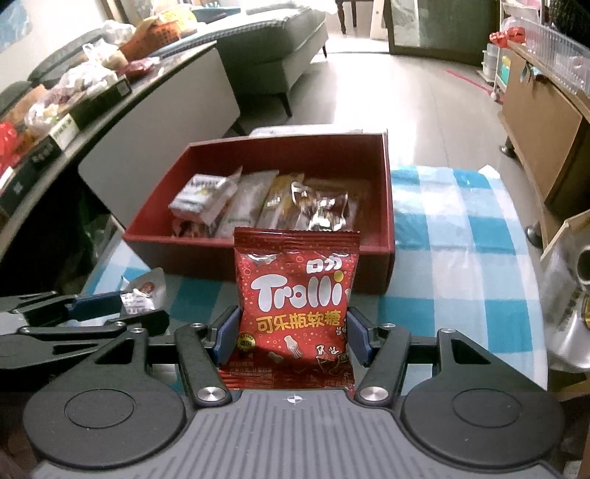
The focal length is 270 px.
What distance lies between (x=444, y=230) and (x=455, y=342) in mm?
235

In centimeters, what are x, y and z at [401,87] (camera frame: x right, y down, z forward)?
(48.8, -74.3, 103.0)

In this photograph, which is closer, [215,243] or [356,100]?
[215,243]

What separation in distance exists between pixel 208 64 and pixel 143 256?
66.1 centimetres

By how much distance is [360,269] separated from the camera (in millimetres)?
219

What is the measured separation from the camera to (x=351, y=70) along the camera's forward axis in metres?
1.236

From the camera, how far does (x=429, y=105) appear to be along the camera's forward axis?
0.911 metres

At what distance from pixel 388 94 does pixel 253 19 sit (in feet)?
2.093

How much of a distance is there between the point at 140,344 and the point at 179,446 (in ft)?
0.153

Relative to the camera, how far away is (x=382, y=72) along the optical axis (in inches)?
45.72

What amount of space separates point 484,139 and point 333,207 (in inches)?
33.37

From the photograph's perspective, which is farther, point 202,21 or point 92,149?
point 202,21

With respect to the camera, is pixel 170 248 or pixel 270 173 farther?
pixel 270 173

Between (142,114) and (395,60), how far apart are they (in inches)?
57.31

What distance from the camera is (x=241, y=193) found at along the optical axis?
0.340 m

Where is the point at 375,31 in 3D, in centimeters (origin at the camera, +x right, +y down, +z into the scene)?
(62.4, -168.7, 155.5)

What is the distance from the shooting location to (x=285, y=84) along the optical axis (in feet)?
2.796

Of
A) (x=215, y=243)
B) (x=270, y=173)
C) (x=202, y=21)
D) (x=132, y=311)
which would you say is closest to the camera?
(x=132, y=311)

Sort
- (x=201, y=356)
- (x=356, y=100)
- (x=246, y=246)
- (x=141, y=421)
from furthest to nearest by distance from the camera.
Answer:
(x=356, y=100), (x=246, y=246), (x=201, y=356), (x=141, y=421)

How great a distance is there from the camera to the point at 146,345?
77 millimetres

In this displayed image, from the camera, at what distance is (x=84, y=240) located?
427 mm

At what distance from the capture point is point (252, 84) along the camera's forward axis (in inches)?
34.00

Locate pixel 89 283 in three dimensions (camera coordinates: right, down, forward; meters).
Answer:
(-0.392, 0.064, 0.414)
